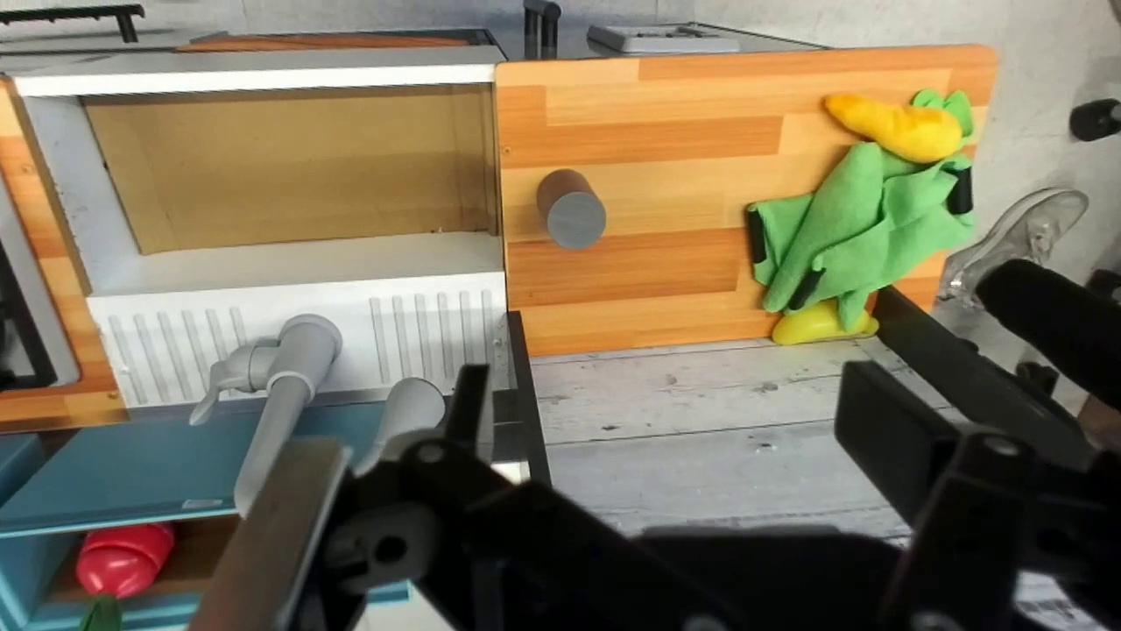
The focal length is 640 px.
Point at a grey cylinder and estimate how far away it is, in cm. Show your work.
Pixel: (570, 207)
Edges: (546, 221), (597, 196)
Apparent span = √((597 - 546)² + (221 - 196)²) = 57 px
Real span ≈ 3.9 cm
Distance = focal length · real span / apparent span = 640 · 3.9 / 57 = 43.8 cm
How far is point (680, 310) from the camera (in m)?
0.566
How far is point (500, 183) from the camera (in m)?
0.497
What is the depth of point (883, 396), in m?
0.140
